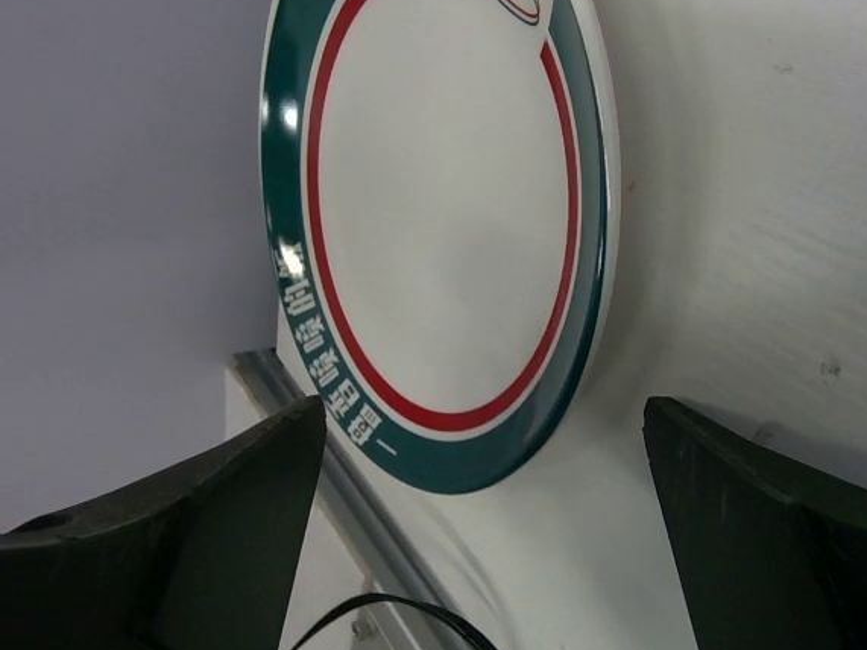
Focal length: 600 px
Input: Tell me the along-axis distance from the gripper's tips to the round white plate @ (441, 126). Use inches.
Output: approx. 3.9in
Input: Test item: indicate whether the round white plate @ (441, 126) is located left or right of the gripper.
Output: left
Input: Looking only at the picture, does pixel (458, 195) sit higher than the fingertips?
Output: yes
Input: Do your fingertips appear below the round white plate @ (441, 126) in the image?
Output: yes
